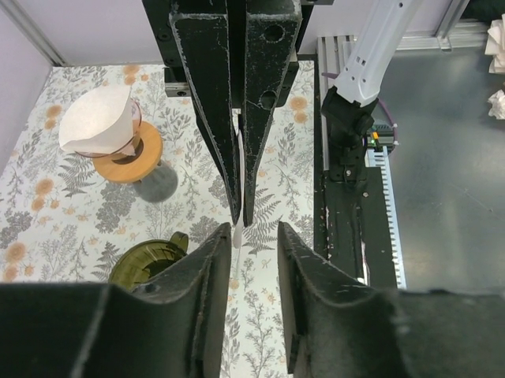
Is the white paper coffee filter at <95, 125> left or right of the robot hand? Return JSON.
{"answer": "left"}
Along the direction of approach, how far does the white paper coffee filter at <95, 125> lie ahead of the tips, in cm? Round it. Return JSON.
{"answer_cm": 26}
